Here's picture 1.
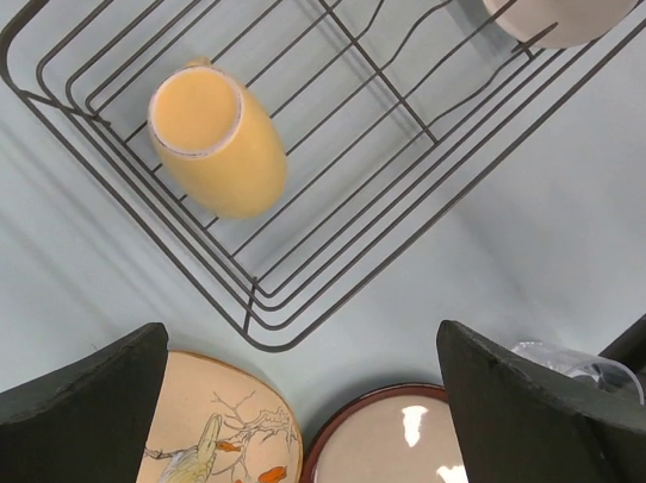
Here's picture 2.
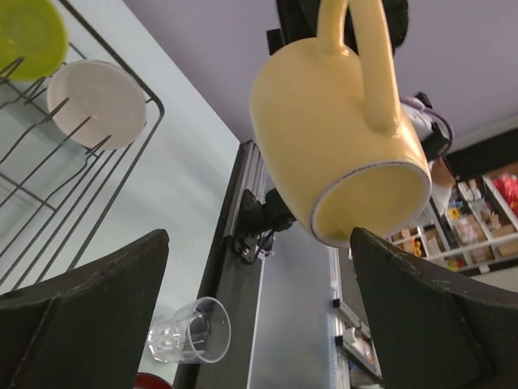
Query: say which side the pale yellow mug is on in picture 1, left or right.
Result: Left.
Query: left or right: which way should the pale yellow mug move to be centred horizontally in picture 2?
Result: Left.
